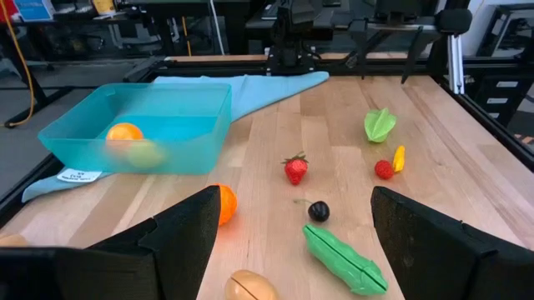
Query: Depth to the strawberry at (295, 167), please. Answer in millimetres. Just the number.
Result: 367
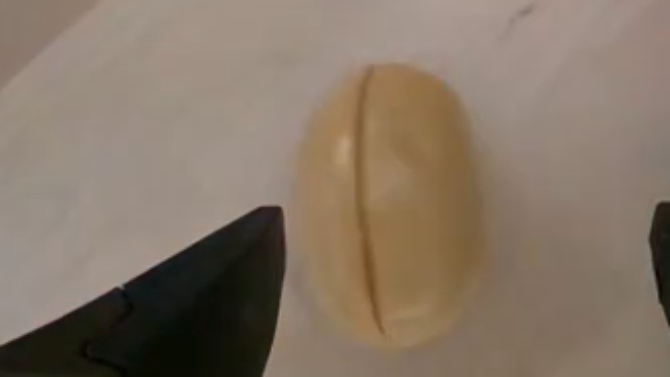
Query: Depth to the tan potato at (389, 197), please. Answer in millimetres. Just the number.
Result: 114
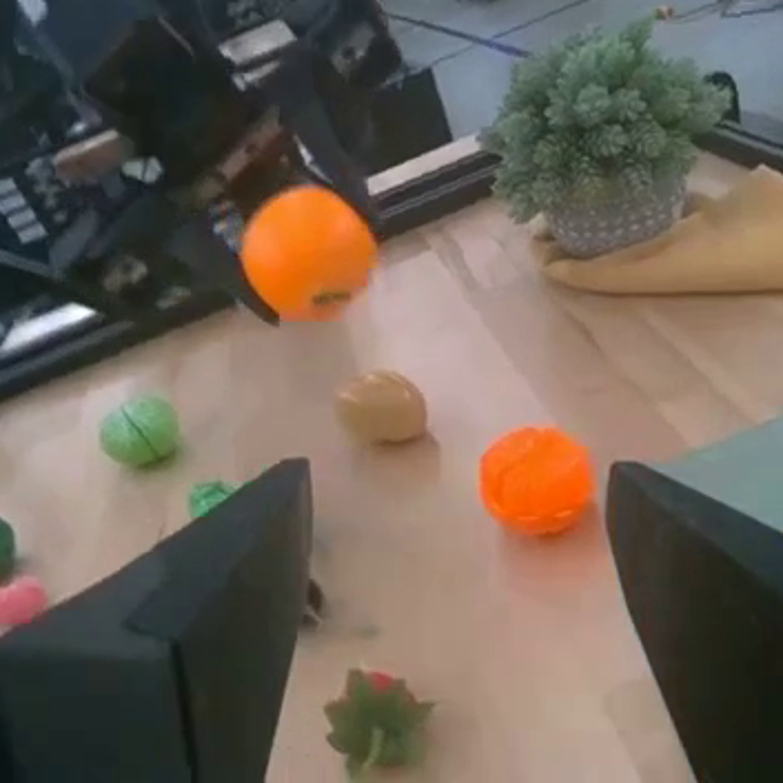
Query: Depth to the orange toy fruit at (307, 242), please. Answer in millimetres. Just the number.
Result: 279
